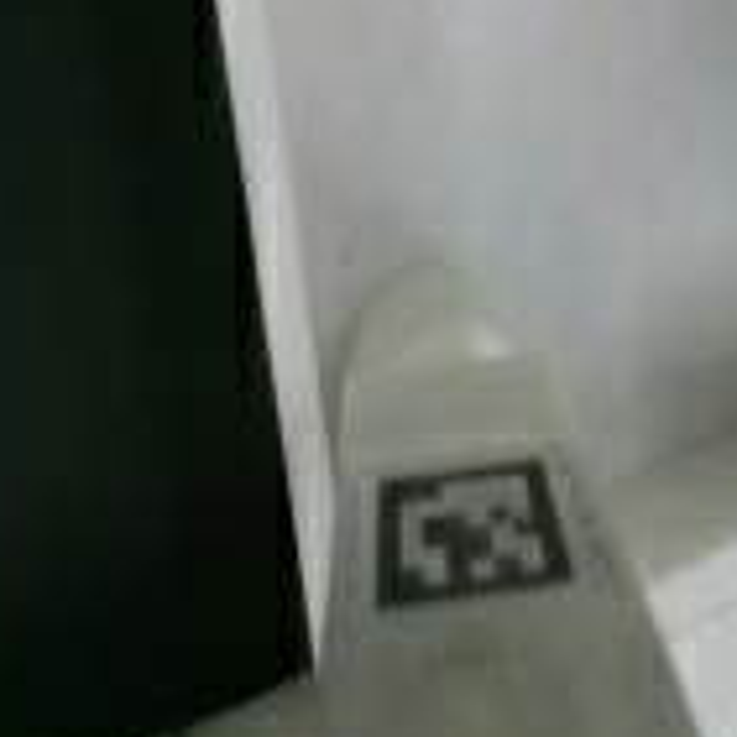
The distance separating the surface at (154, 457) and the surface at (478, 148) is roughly 6.7 cm.
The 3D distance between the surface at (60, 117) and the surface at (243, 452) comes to 4.4 cm.
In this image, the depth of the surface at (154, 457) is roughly 15.4 cm.
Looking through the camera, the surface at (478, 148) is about 15.2 cm away.
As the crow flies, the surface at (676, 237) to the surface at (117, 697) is 11.9 cm.
